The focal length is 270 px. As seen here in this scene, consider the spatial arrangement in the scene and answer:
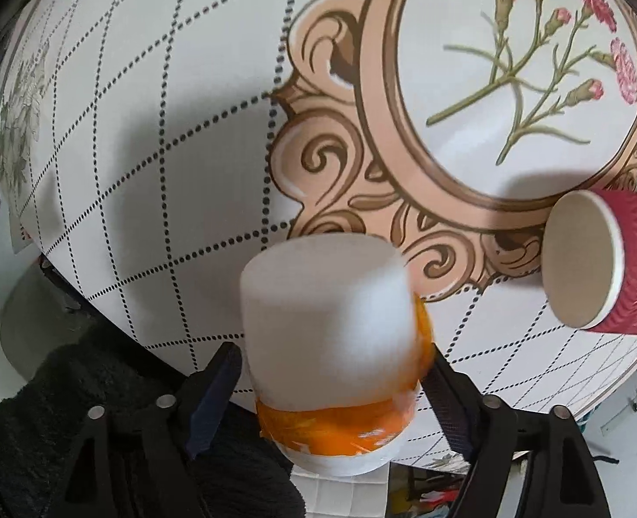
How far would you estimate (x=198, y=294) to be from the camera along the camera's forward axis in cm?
13.6

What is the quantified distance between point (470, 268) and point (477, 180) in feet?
0.137

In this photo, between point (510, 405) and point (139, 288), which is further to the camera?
point (510, 405)

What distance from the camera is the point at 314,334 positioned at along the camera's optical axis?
81 millimetres

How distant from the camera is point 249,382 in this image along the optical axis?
170 mm

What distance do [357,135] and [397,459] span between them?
0.987 feet

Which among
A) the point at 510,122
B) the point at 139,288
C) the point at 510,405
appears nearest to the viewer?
the point at 510,122

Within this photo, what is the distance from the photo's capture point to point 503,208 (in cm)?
9.6

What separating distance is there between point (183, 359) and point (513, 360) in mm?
234

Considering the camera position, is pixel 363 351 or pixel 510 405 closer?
pixel 363 351

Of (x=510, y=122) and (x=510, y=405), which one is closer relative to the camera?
(x=510, y=122)

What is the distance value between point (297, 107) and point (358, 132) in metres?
0.025

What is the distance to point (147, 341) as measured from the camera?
16.5 centimetres

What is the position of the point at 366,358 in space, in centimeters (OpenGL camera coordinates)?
(1.6, -3.2, -8.2)

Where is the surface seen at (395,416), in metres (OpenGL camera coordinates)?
(0.028, -0.056, -0.082)

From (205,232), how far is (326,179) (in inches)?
2.42

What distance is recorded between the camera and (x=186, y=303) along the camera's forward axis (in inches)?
5.53

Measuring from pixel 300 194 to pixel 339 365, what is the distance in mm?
66

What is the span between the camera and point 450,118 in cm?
8.3

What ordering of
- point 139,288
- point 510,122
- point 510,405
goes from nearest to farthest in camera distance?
point 510,122, point 139,288, point 510,405

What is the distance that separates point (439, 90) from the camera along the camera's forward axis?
7.9 centimetres

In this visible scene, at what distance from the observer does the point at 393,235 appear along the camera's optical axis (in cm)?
10.9

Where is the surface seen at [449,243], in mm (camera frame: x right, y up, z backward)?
(57, 7, -107)
